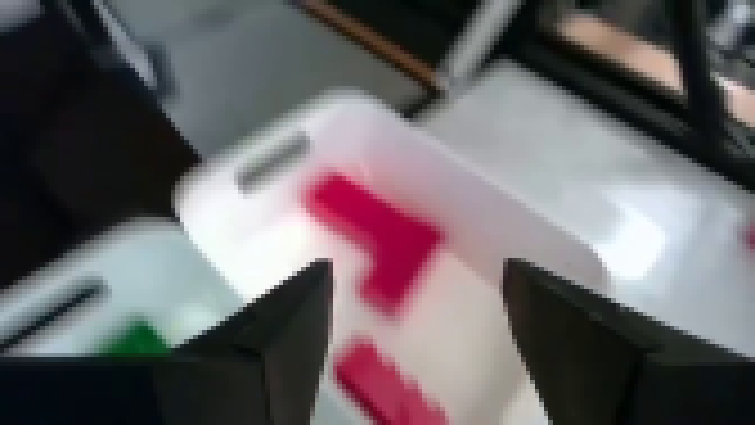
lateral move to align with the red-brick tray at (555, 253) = Right: 96 millimeters
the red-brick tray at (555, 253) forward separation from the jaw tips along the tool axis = 110 millimeters
